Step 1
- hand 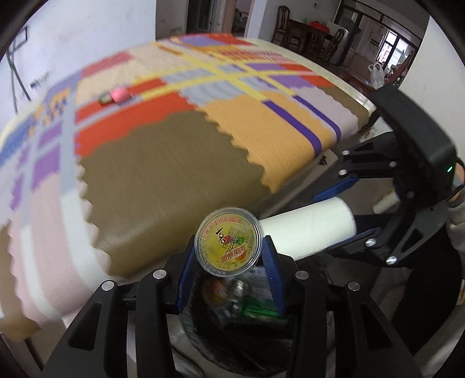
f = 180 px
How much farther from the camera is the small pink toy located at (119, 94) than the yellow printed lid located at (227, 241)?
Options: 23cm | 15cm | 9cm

9cm

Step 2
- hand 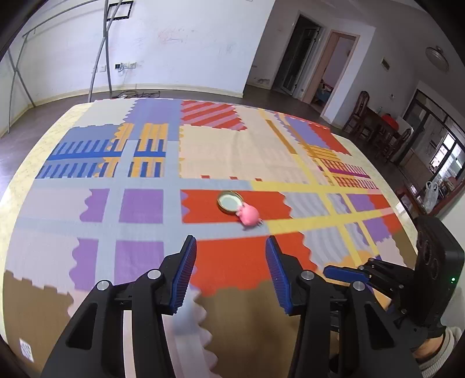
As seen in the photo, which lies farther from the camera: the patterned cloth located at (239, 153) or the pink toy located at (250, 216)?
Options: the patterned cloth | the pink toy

the patterned cloth

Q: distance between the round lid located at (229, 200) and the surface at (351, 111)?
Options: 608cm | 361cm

361cm

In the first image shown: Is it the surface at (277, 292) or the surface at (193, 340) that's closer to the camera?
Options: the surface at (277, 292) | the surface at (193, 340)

the surface at (277, 292)

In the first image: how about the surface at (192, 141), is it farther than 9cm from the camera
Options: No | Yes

Yes

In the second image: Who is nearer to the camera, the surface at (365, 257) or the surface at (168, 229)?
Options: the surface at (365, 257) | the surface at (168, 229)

the surface at (168, 229)

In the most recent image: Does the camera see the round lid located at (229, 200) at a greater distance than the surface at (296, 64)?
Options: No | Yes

No

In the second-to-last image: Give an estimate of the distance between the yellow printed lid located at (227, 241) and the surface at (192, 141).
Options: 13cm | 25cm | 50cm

13cm

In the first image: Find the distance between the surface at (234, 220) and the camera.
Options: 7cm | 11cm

11cm

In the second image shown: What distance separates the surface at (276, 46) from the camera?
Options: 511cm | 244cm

244cm

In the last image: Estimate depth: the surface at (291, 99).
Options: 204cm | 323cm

323cm

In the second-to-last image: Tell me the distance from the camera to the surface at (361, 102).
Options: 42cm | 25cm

42cm

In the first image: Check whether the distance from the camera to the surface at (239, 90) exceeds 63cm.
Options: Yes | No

No

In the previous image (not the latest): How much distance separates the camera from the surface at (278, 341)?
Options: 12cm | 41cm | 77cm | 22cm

22cm

